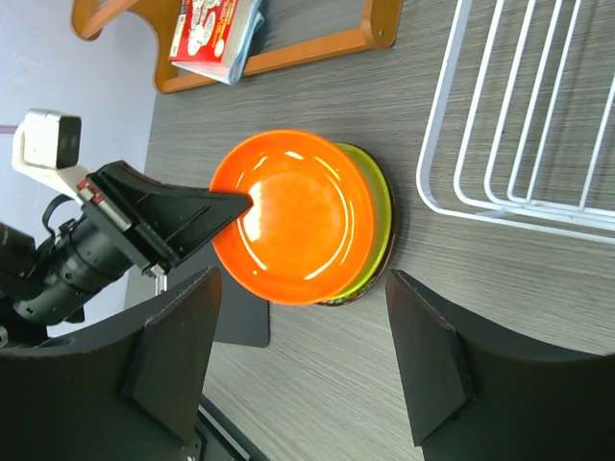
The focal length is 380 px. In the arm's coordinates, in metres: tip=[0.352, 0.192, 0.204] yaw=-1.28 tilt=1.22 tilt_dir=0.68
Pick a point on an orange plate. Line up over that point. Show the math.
Orange plate: at (298, 249)
Going straight down, the gripper lands at: (484, 286)
Offset right in the picture ≈ -0.134 m
Offset up in the picture ≈ 0.033 m
Picture right, in the arm's axes = (cos(yaw), sin(yaw)) = (cos(-1.28), sin(-1.28)) = (0.287, -0.958)
Picture up, in the arm's axes = (-sin(yaw), cos(yaw)) = (0.958, 0.287)
Move = offset right × picture right + offset up × picture up = -0.134 × (0.287, -0.958) + 0.033 × (0.958, 0.287) = (-0.007, 0.138) m
New position = tip + move = (0.352, 0.192) + (-0.007, 0.138) = (0.345, 0.330) m
Distance to move = √((-0.007)² + 0.138²) = 0.138 m
Lined up already (within 0.02 m)? 0.138 ≥ 0.02, so no
